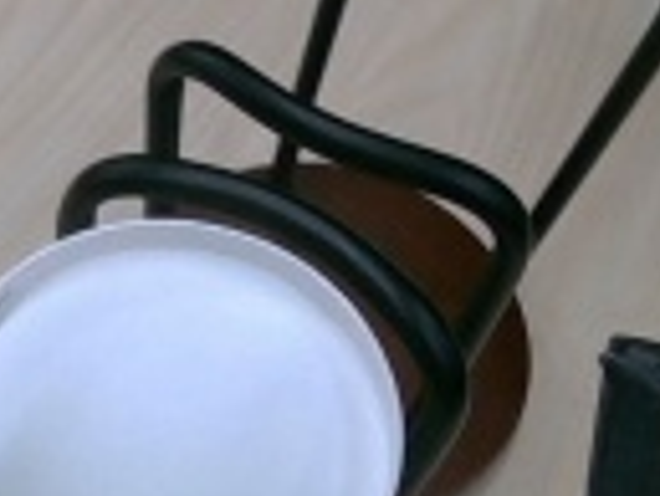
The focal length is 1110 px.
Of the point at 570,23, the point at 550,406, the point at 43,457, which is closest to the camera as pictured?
the point at 43,457

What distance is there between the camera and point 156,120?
19.7cm

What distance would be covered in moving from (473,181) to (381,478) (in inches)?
2.18

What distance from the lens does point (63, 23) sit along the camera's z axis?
347mm

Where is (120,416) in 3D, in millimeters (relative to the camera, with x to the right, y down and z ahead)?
(-26, 21, 134)

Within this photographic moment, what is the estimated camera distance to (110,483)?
12.9 centimetres

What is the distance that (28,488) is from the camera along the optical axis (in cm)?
12.6

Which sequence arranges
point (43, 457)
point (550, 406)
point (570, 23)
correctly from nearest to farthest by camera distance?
point (43, 457), point (550, 406), point (570, 23)

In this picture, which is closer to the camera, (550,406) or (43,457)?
(43,457)

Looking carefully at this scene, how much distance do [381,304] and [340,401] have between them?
0.022 meters

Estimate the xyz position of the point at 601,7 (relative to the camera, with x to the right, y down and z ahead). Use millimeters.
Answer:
(87, -79, 396)

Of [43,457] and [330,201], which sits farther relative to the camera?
[330,201]

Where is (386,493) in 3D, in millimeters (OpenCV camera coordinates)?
(6, 29, 133)

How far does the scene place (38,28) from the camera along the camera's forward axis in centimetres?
34.5

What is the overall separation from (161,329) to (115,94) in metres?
0.206

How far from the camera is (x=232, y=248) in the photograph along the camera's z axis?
0.149 metres

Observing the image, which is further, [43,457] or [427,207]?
[427,207]

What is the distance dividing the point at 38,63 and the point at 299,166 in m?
0.089

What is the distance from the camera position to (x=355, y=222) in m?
0.310

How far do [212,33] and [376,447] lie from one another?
9.55 inches

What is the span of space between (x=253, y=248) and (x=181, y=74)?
0.047m

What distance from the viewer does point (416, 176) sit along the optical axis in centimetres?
17.1

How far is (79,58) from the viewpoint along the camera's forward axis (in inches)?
13.40
